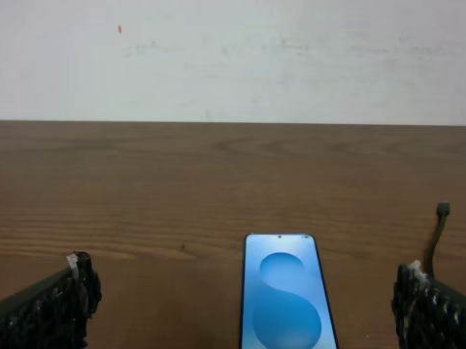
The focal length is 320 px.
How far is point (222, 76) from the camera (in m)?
0.572
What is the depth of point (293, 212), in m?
0.385
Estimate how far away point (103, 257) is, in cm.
31.9
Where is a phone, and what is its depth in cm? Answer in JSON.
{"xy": [287, 323], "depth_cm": 25.2}
